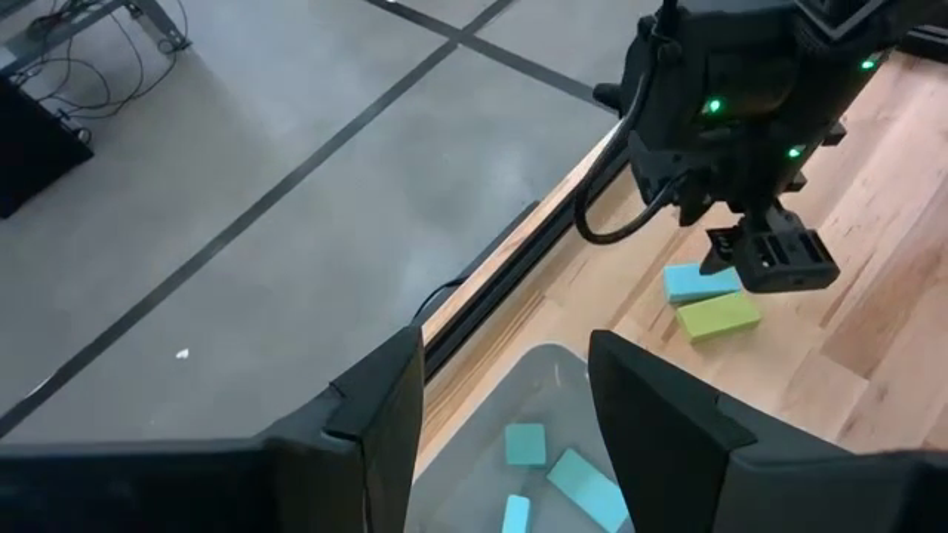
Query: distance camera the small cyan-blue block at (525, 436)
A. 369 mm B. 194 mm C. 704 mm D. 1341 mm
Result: A
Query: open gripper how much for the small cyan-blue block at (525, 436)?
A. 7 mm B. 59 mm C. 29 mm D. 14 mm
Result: C
